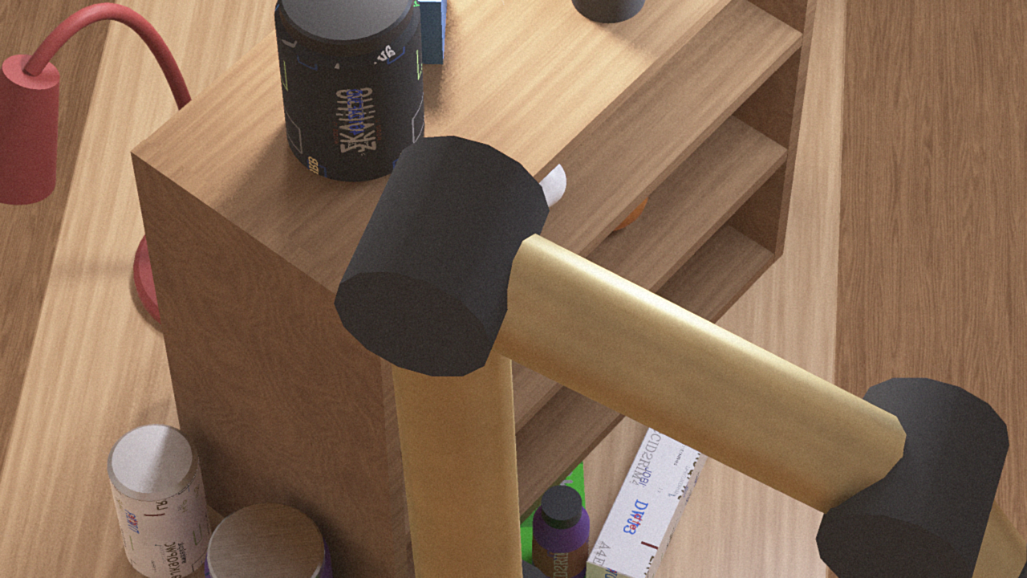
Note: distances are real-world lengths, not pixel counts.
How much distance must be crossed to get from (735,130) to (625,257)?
0.151 metres

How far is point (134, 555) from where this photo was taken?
204.7 centimetres

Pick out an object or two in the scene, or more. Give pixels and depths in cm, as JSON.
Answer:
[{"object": "can", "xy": [160, 501], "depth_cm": 197.1}]

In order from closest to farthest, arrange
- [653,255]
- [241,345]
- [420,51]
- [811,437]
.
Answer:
[811,437] → [420,51] → [241,345] → [653,255]

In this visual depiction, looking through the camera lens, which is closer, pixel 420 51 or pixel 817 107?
pixel 420 51

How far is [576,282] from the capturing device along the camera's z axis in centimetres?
148.5

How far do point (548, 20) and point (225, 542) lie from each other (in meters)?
0.435

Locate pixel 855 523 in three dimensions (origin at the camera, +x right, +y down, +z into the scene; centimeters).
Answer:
(19.1, 13.1, 153.1)

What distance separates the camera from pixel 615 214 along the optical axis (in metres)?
1.913

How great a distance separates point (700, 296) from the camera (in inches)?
86.78

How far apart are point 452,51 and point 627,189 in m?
0.181

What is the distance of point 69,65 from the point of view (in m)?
3.542

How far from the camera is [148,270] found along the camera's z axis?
221.3cm

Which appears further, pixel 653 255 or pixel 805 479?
pixel 653 255

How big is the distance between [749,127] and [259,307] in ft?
1.657

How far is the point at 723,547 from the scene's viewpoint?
6.834ft

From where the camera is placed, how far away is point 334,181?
1758 mm

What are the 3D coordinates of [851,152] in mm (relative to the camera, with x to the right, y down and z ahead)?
(426, -171, 3457)
